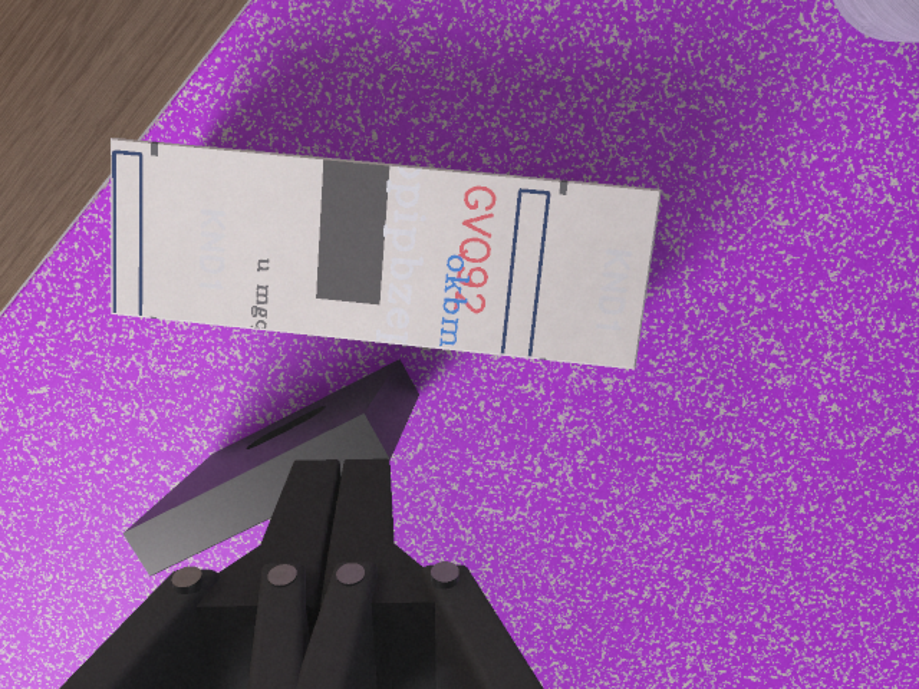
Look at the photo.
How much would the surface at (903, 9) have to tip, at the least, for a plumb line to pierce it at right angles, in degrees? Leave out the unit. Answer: 82
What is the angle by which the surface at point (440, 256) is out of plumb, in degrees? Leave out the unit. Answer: 90
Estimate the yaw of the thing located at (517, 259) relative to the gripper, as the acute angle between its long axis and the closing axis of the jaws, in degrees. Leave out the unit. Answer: 6
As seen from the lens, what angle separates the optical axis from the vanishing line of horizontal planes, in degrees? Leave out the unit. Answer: 78
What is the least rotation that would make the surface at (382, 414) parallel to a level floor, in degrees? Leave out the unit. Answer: 90
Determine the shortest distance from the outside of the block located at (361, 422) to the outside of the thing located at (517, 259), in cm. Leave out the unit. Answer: 2.5
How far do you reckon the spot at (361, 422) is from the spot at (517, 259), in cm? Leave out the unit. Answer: 8.4
